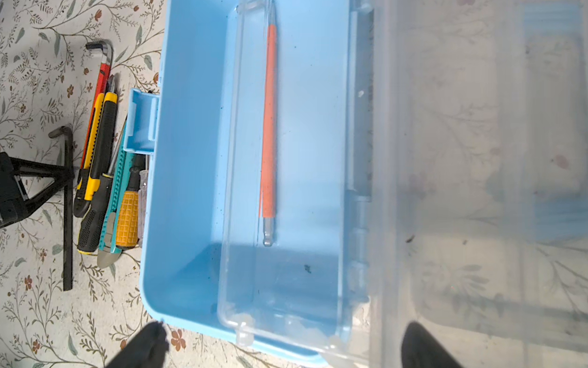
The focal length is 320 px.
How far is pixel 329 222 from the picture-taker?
243 mm

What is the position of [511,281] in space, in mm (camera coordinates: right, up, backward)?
(127, -53, -193)

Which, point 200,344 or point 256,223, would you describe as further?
point 200,344

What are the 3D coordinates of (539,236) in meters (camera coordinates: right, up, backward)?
(0.141, -0.027, -0.189)

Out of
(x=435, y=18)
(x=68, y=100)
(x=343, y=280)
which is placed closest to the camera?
(x=343, y=280)

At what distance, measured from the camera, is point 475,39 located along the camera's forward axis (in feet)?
0.685

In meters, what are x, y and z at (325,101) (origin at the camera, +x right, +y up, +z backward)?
(0.024, 0.063, -0.251)

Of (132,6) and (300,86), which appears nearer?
(300,86)

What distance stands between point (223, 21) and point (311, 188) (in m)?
0.176

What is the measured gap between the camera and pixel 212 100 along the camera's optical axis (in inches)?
11.25

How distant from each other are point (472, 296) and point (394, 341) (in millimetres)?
115

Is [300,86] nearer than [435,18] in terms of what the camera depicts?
No

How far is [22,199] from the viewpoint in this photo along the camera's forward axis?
12.65 inches

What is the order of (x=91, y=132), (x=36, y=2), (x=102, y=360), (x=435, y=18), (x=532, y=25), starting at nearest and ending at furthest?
(x=532, y=25) → (x=435, y=18) → (x=102, y=360) → (x=91, y=132) → (x=36, y=2)

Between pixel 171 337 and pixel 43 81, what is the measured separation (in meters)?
0.412

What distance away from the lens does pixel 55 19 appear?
0.458 metres

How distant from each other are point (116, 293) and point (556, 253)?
0.384 meters

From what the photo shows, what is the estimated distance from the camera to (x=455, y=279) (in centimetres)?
20.6

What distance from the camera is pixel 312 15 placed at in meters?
0.261

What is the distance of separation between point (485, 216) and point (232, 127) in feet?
0.686

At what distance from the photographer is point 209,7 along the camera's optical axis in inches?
10.88

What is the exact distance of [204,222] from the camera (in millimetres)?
280

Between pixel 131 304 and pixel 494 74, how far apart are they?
375mm
